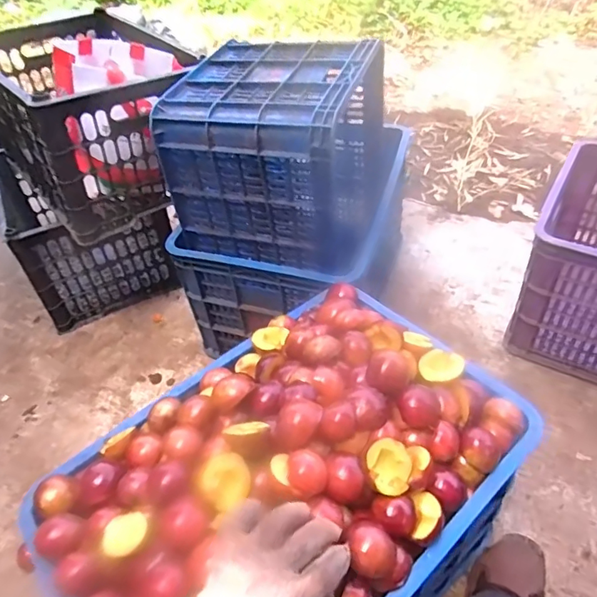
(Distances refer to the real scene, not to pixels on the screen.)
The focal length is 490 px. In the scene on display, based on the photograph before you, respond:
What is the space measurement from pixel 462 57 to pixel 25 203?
6.365ft

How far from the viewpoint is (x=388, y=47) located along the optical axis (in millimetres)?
2306

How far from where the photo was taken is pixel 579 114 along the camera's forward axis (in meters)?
1.803

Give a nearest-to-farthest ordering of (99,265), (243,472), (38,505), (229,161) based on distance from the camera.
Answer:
(243,472) < (38,505) < (229,161) < (99,265)

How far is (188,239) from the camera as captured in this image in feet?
3.068

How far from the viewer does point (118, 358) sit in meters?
1.147

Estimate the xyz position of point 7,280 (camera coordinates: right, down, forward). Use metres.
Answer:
(-0.819, -0.052, 1.387)

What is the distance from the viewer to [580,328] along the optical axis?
91.3cm

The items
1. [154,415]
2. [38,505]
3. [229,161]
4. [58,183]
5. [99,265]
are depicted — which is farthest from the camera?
[99,265]

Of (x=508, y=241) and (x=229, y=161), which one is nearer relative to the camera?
(x=229, y=161)

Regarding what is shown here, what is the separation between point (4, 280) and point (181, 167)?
2.784ft

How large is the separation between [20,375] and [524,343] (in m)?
1.127

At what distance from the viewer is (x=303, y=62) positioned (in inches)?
33.39

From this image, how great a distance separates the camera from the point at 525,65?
7.115ft

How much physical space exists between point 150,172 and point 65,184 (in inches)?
6.44

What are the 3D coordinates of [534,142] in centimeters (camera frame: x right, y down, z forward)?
(80.2, -52.9, 167.8)

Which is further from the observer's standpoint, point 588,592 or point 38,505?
point 588,592

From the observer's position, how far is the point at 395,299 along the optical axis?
1095mm

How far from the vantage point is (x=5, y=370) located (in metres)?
1.177

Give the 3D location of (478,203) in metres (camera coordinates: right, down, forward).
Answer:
(0.540, -0.286, 1.480)

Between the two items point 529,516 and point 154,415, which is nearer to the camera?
point 154,415

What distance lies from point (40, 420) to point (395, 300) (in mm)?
807

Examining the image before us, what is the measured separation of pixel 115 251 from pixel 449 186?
100.6 centimetres
